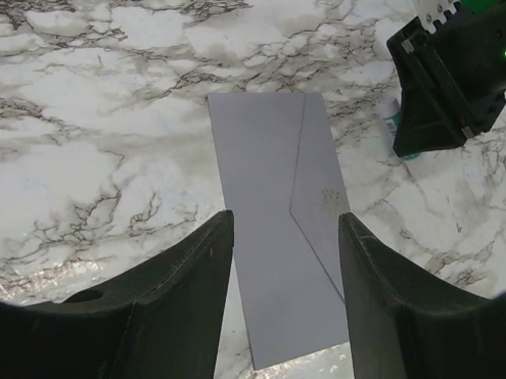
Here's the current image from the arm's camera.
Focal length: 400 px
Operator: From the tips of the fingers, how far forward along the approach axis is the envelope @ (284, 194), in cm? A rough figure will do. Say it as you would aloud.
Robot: Twelve centimetres.
